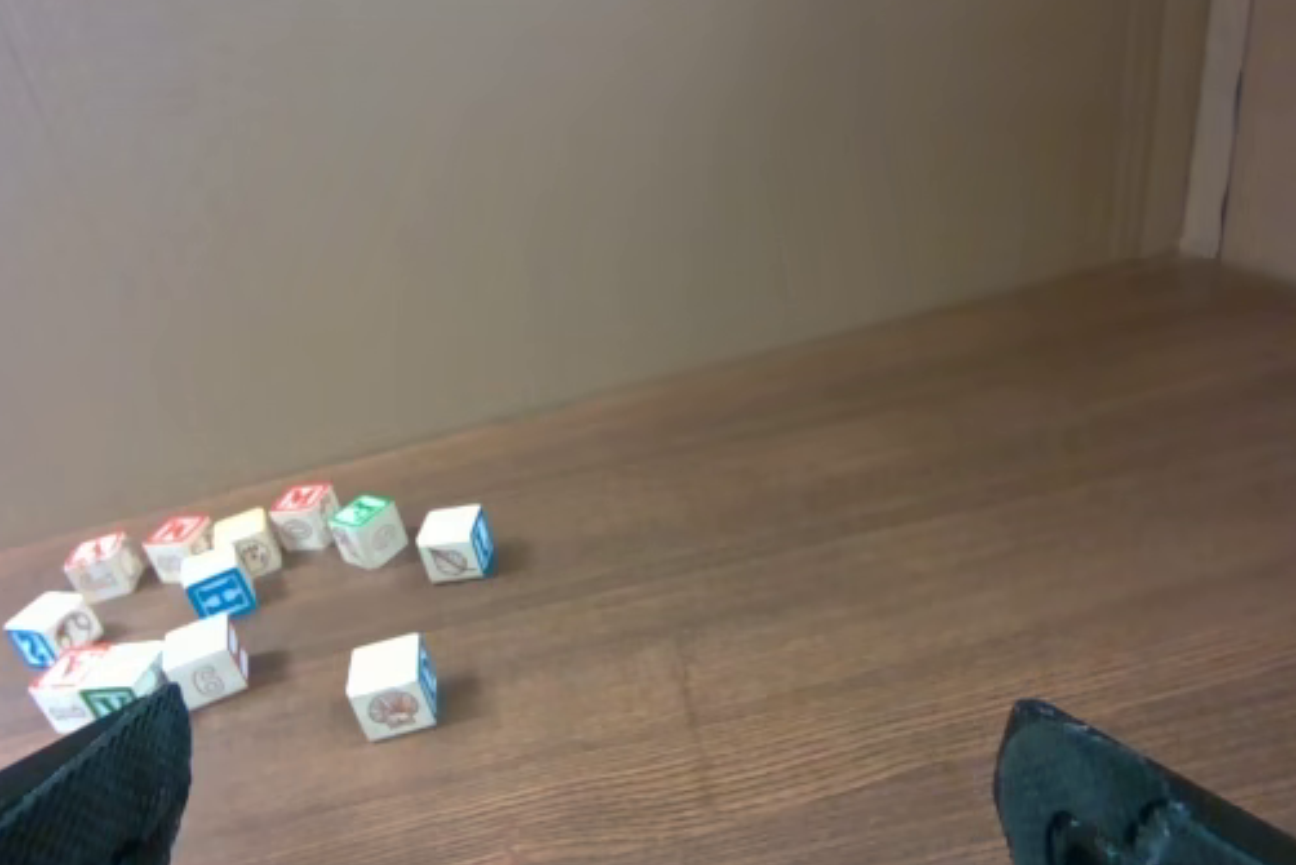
**Going straight to the blue-lettered cube at (455, 535) from the blue-faced cube at (52, 626), does the wrist move toward the image's right or left side?
A: right B: left**
A

**In Hebrew reading order, which of the blue-faced cube at (52, 626) or the blue-lettered cube at (455, 535) would be read first?
A: the blue-faced cube B: the blue-lettered cube**
B

**If the camera had to dodge the pale cream cube at (202, 662), which way should it dodge, left or right?
A: left B: right**
B

